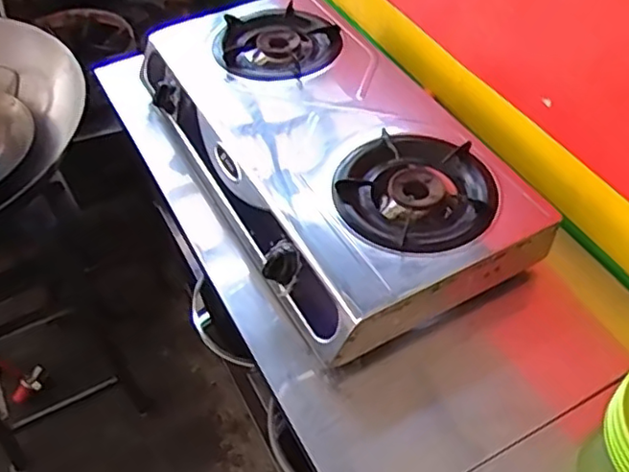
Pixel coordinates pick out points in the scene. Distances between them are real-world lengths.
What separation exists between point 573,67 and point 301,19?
1.793 feet

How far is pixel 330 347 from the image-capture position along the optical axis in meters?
0.77

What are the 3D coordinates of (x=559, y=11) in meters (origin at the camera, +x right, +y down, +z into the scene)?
(0.339, -0.311, 0.872)

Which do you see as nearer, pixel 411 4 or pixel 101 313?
pixel 411 4

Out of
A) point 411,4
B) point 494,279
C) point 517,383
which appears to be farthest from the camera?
point 411,4

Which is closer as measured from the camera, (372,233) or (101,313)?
(372,233)

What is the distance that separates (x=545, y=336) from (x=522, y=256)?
12.3 cm

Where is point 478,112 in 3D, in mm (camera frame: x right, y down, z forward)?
(283, -212, 1083)

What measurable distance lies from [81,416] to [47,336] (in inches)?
12.69

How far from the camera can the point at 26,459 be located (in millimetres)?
1562

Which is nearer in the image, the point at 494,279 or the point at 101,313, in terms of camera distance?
the point at 494,279

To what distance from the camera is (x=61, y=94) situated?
1190 mm

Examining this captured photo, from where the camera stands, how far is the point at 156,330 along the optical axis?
5.823 ft

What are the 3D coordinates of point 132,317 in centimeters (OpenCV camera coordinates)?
(-51.5, 23.1, 180.1)

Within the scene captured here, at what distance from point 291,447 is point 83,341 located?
1.05 m

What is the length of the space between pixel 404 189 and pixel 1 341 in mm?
1341

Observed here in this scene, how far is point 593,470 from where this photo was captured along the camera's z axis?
767mm

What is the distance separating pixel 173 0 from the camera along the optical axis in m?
2.32

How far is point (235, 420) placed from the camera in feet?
5.37

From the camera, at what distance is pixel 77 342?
5.951 feet

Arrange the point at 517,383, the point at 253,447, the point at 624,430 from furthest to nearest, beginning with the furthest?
the point at 253,447 > the point at 517,383 > the point at 624,430

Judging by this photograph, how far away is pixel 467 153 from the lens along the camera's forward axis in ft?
3.02

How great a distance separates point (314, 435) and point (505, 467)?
0.23 metres
